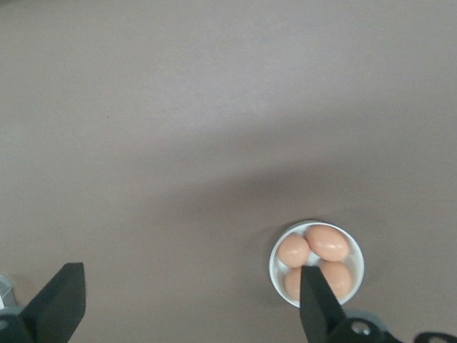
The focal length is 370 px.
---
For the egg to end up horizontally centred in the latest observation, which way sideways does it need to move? left
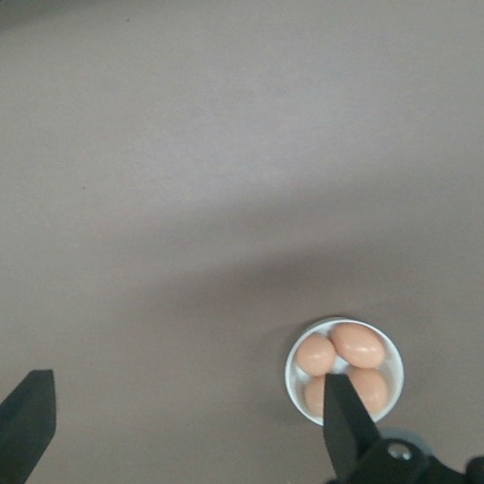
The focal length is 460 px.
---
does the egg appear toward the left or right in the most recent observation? right
